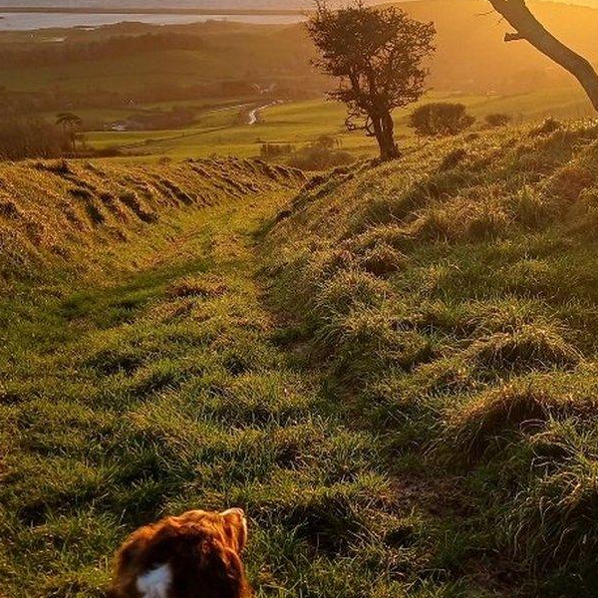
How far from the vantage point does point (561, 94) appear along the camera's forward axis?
215ft

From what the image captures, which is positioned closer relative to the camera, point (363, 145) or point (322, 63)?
point (322, 63)

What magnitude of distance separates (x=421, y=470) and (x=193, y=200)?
84.6ft

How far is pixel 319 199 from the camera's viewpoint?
83.7 feet

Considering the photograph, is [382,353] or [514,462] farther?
[382,353]

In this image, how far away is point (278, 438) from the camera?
7.54 meters

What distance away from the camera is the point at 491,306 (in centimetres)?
961

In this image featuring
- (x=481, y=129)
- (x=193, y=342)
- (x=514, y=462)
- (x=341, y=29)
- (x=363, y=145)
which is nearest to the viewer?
(x=514, y=462)

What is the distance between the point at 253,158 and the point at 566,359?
151 feet

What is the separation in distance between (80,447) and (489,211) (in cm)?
824

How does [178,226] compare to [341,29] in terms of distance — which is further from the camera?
[341,29]

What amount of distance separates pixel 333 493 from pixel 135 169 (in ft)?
93.3

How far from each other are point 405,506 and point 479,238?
7268 millimetres

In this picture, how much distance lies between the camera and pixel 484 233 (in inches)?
502

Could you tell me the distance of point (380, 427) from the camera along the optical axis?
7.91m

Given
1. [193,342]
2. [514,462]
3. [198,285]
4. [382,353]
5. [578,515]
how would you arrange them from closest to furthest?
1. [578,515]
2. [514,462]
3. [382,353]
4. [193,342]
5. [198,285]

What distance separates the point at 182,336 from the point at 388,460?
5260mm

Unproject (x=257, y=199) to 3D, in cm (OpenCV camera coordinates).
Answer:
(-206, -499, 3683)

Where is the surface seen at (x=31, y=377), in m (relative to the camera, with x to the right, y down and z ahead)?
(-3.66, 1.05, 10.46)

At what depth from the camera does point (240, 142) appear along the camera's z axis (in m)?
67.6

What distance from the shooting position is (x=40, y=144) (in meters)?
36.5

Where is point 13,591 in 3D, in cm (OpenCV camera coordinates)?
(-201, 206, 555)

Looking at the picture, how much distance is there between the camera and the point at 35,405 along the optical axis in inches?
363
